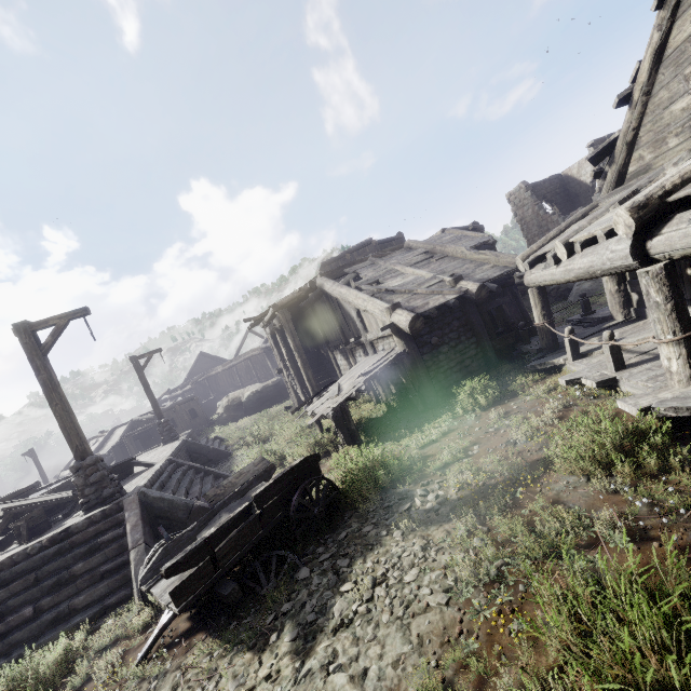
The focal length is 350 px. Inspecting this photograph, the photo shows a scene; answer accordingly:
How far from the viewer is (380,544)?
4992 millimetres

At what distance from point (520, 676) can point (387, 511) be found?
339 cm

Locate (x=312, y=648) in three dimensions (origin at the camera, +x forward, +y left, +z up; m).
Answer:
(3.76, 0.36, -3.30)

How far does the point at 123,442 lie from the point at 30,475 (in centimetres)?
6191

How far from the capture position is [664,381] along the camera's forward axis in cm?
529

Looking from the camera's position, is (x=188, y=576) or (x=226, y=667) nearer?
(x=226, y=667)

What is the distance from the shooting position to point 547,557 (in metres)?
3.46

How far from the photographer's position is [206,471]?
38.0 feet

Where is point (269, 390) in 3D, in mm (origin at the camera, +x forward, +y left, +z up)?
(27969, 6162, -3627)

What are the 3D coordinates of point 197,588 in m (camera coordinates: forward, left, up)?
(4.75, 2.04, -3.35)

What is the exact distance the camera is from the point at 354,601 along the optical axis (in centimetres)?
414

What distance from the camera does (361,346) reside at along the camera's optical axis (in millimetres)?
13664

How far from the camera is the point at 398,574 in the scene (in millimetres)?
4254

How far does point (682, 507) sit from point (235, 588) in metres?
5.48

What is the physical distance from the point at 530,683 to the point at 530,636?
0.33 metres

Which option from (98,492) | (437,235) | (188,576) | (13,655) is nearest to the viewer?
(188,576)

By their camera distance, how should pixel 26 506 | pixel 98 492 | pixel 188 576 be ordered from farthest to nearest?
pixel 26 506
pixel 98 492
pixel 188 576

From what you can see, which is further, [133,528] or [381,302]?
[381,302]

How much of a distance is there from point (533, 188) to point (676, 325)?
28381mm

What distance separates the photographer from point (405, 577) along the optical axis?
4164mm

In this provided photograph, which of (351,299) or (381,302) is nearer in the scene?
(381,302)

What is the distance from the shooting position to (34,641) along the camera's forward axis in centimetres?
609

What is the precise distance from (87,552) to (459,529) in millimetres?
7421
